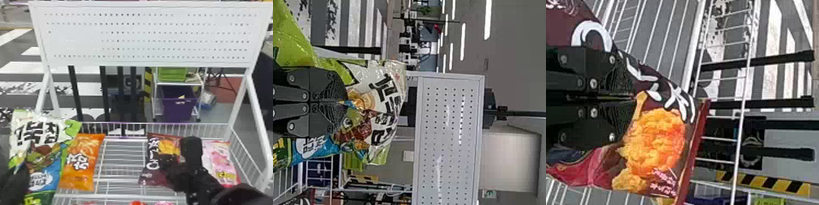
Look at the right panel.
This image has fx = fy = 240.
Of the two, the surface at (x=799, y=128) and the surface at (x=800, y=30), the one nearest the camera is the surface at (x=799, y=128).
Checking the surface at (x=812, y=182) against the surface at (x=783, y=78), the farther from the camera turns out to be the surface at (x=783, y=78).
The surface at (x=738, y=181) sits 1.98m from the camera.
